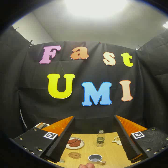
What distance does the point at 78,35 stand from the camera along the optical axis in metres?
1.916

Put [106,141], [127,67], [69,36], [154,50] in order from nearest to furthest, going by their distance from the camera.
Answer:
[106,141]
[154,50]
[127,67]
[69,36]

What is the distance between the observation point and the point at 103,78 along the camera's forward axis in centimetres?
84.7

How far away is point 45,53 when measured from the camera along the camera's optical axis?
0.878m

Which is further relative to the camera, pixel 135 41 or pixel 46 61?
pixel 135 41

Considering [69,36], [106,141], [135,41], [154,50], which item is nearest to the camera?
[106,141]

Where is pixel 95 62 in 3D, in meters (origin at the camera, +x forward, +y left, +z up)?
(0.880, -0.132, 0.295)

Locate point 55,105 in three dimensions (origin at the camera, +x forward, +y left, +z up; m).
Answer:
(0.762, 0.315, -0.260)

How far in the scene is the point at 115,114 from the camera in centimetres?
77.2

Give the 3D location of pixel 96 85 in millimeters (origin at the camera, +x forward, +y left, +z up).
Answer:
(827, -141, -25)

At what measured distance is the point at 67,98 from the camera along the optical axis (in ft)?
2.577

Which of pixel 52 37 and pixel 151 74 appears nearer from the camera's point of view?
pixel 151 74

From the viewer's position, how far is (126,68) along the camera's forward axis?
893 millimetres

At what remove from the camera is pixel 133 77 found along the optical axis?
86.3 centimetres

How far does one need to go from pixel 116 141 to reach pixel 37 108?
0.909 m

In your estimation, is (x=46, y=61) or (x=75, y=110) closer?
(x=75, y=110)

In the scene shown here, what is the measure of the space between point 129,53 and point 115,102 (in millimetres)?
893

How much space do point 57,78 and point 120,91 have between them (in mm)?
741

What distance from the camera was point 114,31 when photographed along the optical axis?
153.0 centimetres

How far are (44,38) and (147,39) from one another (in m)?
3.084

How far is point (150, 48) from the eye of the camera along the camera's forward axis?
58.6cm

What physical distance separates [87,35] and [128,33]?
1217 millimetres

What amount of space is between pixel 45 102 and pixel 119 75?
3.117 ft
